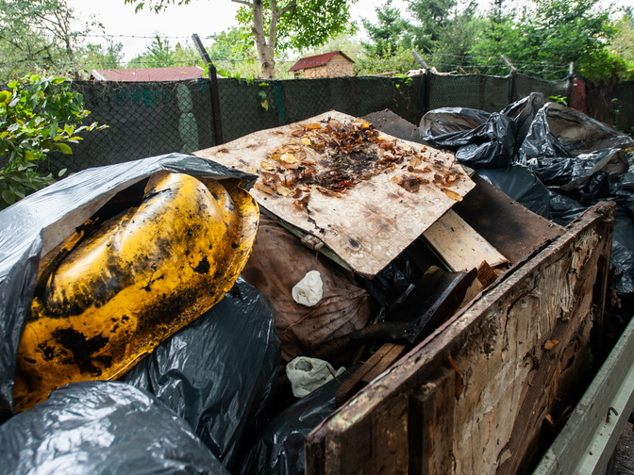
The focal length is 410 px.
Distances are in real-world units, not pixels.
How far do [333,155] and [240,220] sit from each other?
1319mm

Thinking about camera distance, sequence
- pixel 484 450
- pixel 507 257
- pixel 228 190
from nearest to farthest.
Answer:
pixel 484 450, pixel 228 190, pixel 507 257

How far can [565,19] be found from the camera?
12.4 m

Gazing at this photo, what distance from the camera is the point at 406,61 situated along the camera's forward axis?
1614 centimetres

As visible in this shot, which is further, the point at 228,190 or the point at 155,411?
the point at 228,190

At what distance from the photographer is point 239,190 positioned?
168 centimetres

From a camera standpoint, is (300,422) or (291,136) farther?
(291,136)

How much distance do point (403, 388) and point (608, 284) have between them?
5.94 ft

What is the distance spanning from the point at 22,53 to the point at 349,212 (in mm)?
24282

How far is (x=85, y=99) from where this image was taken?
3168mm

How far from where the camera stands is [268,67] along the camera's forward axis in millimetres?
10264

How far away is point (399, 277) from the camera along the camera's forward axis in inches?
90.4

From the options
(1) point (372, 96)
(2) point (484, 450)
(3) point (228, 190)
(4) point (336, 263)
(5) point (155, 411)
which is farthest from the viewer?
(1) point (372, 96)

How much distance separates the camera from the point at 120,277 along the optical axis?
108cm

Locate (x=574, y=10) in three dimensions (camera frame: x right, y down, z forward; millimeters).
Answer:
(7866, -6941, 12387)

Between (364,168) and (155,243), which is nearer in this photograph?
(155,243)

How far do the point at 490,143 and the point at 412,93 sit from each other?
3210 mm

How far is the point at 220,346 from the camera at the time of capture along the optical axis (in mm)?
1263

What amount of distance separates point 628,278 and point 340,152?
192cm

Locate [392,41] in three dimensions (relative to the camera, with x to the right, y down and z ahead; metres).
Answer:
(3.90, -10.04, 20.87)

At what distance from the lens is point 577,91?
8932 mm

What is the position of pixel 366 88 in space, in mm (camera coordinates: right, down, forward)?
(636, -1917, 5220)

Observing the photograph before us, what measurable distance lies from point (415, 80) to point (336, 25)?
929 cm
